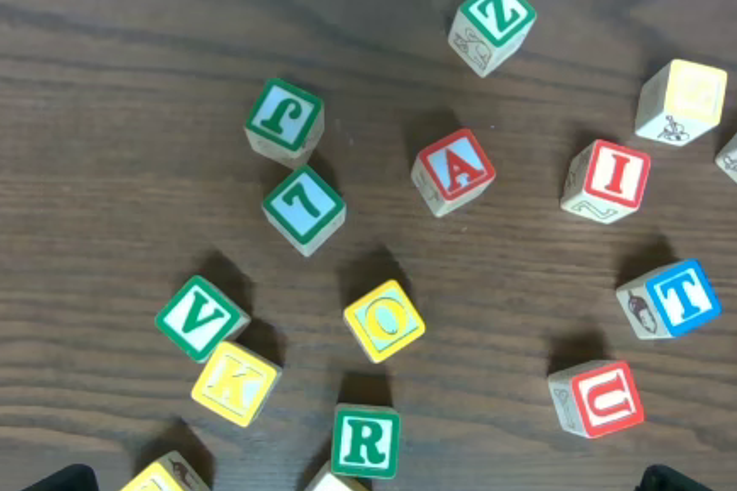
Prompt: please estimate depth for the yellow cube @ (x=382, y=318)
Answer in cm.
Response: 25.9 cm

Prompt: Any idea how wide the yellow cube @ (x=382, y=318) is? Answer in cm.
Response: 3.0 cm

